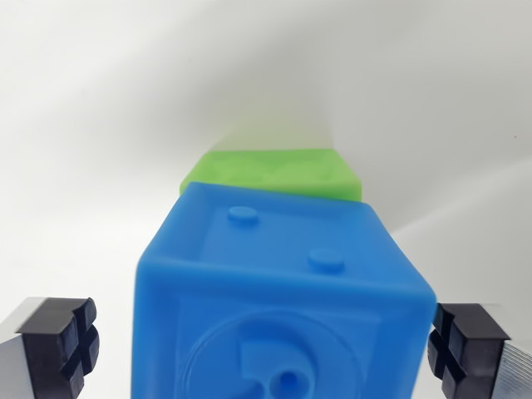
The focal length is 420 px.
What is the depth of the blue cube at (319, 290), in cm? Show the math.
True span ≈ 5.3 cm
Endpoints: (136, 290), (431, 290)
Span in the image = 431 - 136 = 295 px
Depth = focal length × true span / span in the image = 420 × 5.3 / 295 = 7.5 cm
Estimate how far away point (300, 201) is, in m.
0.120
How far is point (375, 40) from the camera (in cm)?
15.8
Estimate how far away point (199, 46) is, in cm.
15.9
